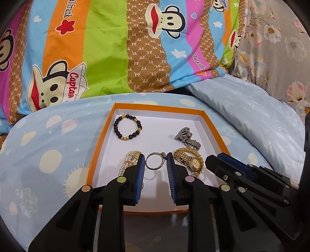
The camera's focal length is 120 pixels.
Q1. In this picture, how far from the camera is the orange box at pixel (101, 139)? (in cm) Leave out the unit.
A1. 16.5

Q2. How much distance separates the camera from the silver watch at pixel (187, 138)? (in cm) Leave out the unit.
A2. 21.1

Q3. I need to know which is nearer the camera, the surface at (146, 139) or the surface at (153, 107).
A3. surface at (146, 139)

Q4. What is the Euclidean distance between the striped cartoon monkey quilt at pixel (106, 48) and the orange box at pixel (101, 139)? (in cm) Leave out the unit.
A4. 29.2

